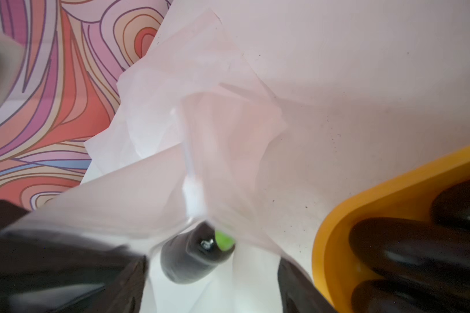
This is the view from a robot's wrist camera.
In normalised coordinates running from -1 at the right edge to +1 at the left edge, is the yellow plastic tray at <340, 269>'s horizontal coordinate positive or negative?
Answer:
Negative.
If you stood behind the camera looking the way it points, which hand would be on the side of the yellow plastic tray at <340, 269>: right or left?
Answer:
Right.
